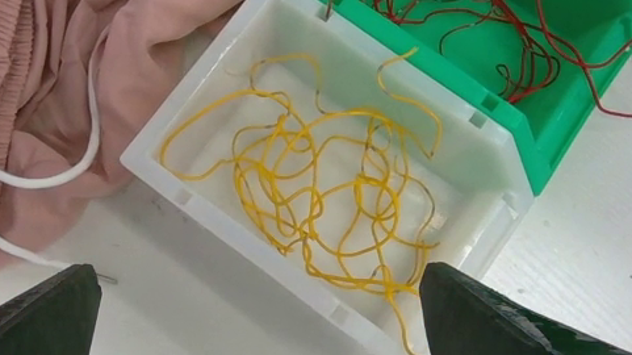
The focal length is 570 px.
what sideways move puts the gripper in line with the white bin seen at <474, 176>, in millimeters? 116 to the right
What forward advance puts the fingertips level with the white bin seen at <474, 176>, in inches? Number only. 4.9
